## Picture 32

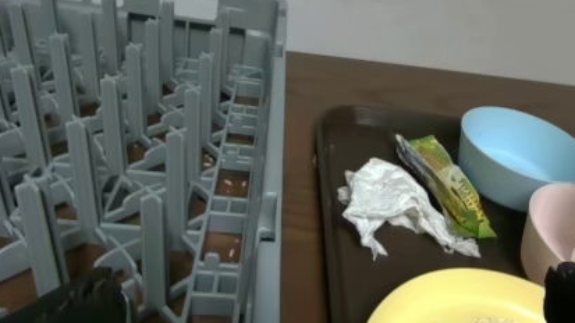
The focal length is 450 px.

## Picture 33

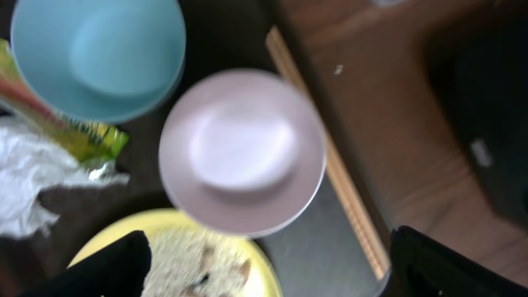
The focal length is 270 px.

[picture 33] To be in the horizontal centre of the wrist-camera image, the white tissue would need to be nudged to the right.
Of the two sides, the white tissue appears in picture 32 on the right.
